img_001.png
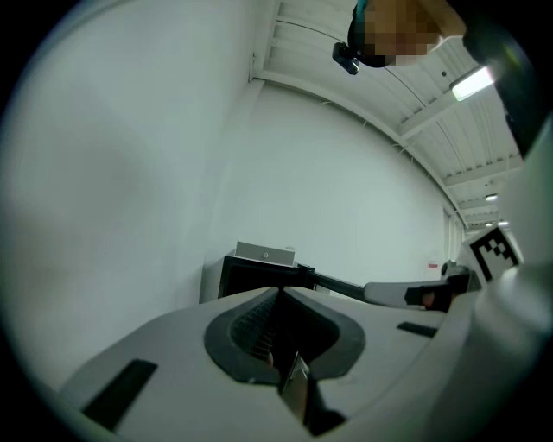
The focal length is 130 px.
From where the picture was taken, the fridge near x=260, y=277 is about 516 millimeters away.
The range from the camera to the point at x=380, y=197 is 1164 millimeters.
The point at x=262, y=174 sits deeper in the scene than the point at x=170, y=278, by 364 millimeters.
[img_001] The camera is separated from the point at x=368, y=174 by 1161 millimeters.
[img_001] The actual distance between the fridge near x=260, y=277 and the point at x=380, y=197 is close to 1425 millimeters.
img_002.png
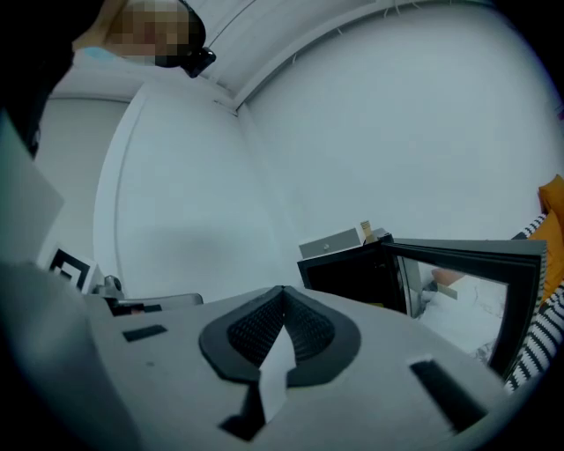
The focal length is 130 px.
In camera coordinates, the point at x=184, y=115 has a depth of 695 millimeters.
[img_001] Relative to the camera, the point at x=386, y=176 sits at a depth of 1240 millimeters.
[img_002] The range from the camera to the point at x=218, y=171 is 802 millimeters.
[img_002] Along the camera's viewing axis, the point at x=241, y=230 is 794 millimeters out.
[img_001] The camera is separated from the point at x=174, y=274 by 604 millimeters.
